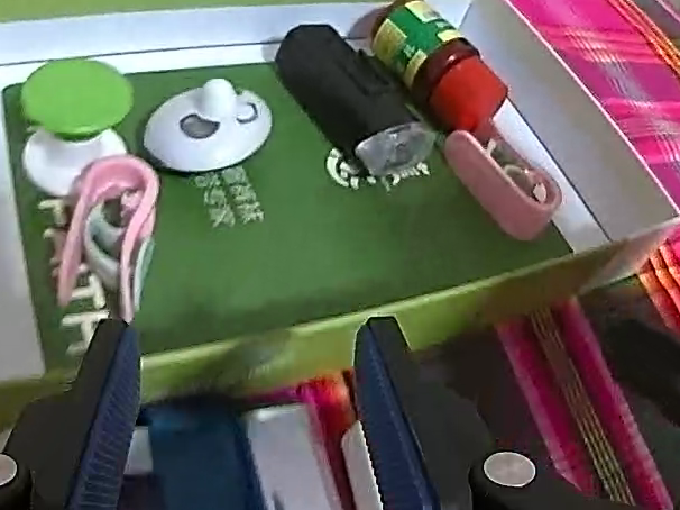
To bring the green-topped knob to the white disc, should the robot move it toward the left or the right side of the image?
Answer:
right
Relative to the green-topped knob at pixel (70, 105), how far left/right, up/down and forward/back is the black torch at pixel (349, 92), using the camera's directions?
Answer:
right: 87 millimeters, up: 7 millimeters and forward: 43 millimeters
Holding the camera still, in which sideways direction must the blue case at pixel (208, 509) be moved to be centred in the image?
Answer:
right
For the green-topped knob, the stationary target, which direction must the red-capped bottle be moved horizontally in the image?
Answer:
left
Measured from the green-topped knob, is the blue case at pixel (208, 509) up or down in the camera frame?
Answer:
down
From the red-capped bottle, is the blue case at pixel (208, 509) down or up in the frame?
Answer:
down
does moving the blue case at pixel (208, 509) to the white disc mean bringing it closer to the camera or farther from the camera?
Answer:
farther
